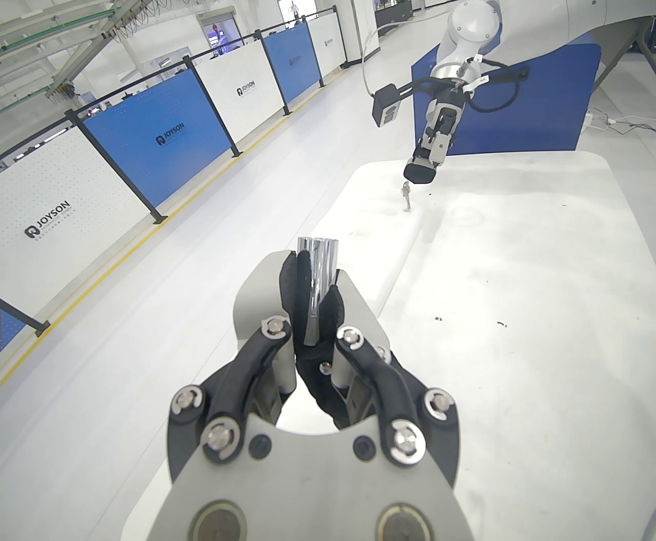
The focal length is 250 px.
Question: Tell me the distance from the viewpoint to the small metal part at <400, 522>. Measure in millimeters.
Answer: ~46 millimeters

